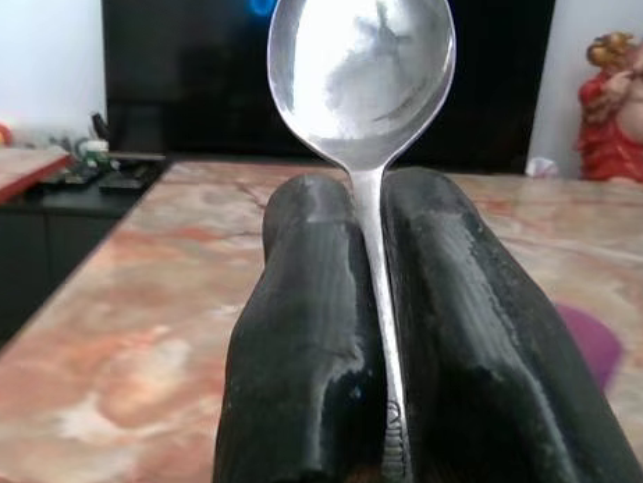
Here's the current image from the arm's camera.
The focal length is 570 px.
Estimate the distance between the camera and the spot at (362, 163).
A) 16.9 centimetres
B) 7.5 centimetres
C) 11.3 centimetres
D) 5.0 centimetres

C)

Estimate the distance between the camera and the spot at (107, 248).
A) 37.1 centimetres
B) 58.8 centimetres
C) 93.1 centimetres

B)

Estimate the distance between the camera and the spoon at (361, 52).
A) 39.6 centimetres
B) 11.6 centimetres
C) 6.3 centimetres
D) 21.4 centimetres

B)

